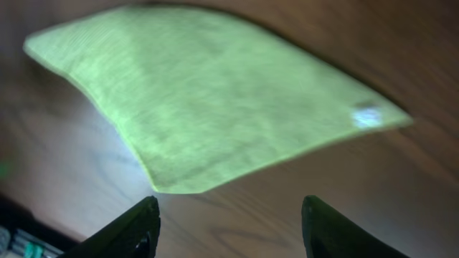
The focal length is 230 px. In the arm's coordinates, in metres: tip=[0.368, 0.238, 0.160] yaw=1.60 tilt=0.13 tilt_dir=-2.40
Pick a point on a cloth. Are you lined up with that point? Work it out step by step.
Cloth: pixel (219, 99)
Spot straight below the gripper: (241, 108)
Error right in the image ≈ -0.025 m
Error up in the image ≈ 0.010 m
Image right, in the arm's axes = (cos(yaw), sin(yaw)) = (cos(1.60), sin(1.60)) = (-0.029, 1.000)
Image up, in the arm's axes = (-sin(yaw), cos(yaw)) = (-1.000, -0.029)
Move = error right * image right + error up * image up = -0.025 * (-0.029, 1.000) + 0.010 * (-1.000, -0.029) = (-0.009, -0.025) m
Goal = tip + move = (0.368, 0.238) + (-0.009, -0.025) = (0.359, 0.213) m
Distance to move = sqrt((-0.009)^2 + (-0.025)^2) = 0.027 m
Lined up (within 0.02 m)? 0.027 >= 0.02, so no
